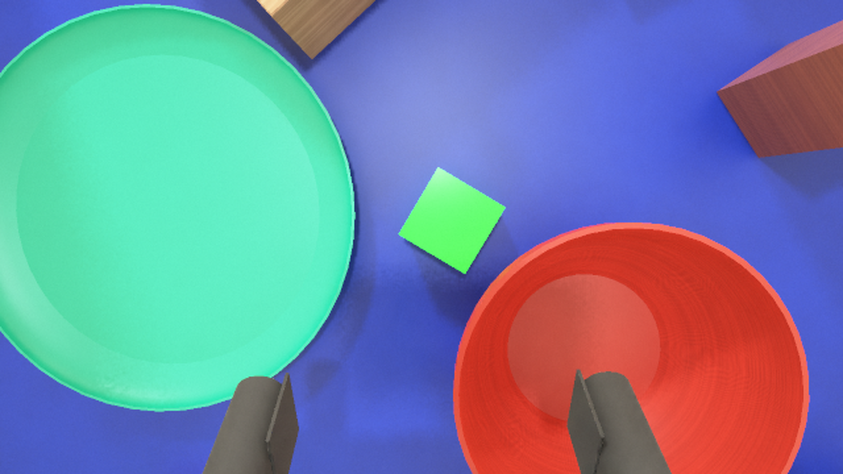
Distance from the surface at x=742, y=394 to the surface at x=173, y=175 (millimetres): 229mm
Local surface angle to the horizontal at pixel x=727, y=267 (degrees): 83 deg
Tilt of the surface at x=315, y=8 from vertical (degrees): 0 deg
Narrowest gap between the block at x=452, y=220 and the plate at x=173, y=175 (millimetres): 18mm
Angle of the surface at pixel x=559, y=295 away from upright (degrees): 90 deg
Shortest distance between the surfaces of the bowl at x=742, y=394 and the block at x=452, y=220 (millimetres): 11mm
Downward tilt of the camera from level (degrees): 85 deg
